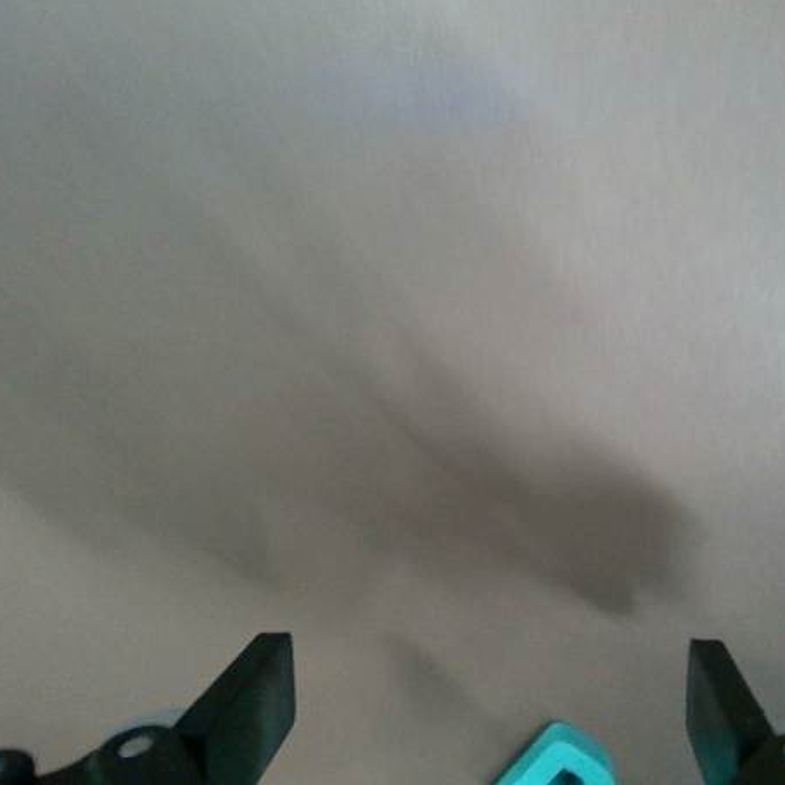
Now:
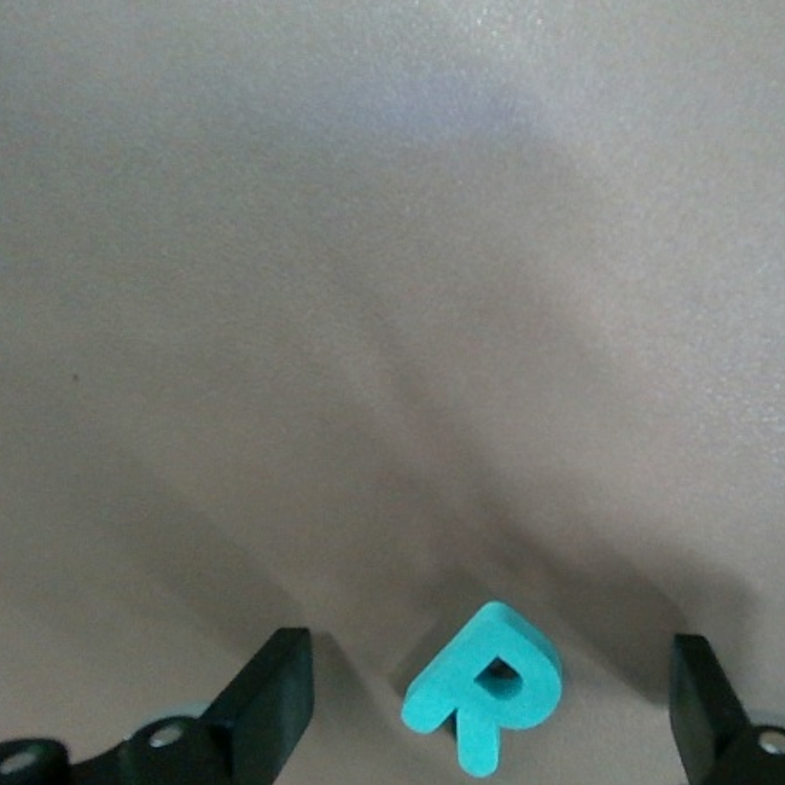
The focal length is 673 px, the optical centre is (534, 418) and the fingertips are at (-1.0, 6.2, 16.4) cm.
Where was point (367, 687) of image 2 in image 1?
out of view
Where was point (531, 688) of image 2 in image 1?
out of view
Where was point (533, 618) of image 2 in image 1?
[588, 732]
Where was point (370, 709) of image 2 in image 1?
out of view
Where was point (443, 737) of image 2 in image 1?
out of view
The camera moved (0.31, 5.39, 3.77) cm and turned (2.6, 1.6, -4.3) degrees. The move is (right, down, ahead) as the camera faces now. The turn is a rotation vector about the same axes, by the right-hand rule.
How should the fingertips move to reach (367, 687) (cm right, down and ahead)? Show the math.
Same point in image 1: out of view, so can't triangulate
Estimated depth ≈ 15.2 cm
Right of the camera = (x − centre x) × depth / focal length = (367 − 534) × 15.2 / 673 = -3.8 cm
Down from the camera = (y − centre y) × depth / focal length = (687 − 418) × 15.2 / 673 = 6.1 cm
From the fingertips = (right, down, depth) − fingertips = (-3.8, 6.1, 15.2) − (-1.0, 6.2, 16.4) = (-2.8, -0.1, -1.2) cm
Would the fingertips close on that exact spot? maybe
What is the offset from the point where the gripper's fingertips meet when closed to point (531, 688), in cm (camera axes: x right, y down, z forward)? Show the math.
Same point in image 1: out of view, so can't triangulate
Estimated depth ≈ 14.1 cm
Right of the camera = (x − centre x) × depth / focal length = (531 − 534) × 14.1 / 673 = -0.1 cm
Down from the camera = (y − centre y) × depth / focal length = (688 − 418) × 14.1 / 673 = 5.7 cm
From the fingertips = (right, down, depth) − fingertips = (-0.1, 5.7, 14.1) − (-1.0, 6.2, 16.4) = (0.9, -0.5, -2.3) cm
Would the fingertips close on that exact spot? yes
